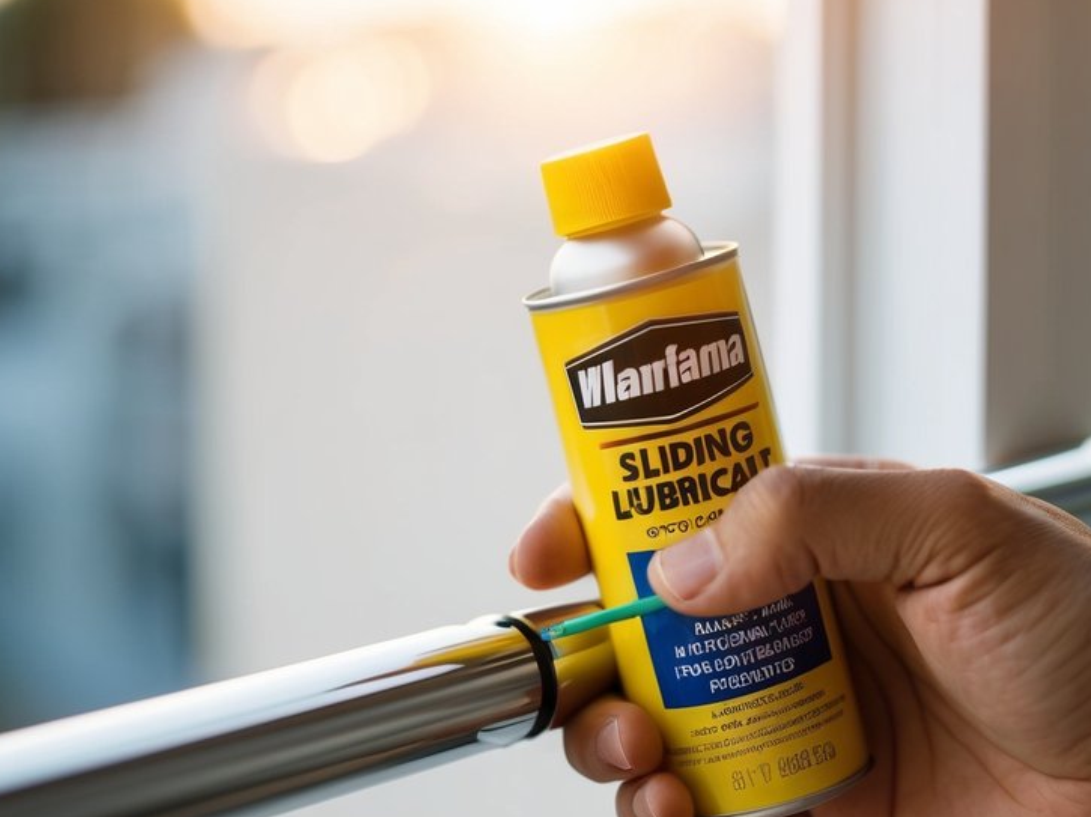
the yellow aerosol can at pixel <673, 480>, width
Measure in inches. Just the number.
2.0
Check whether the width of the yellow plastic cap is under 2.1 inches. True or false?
true
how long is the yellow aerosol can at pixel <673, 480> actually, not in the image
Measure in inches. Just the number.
6.5
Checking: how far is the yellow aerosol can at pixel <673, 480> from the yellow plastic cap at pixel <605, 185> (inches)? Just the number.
2.8
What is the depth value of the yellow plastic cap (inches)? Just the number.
19.1
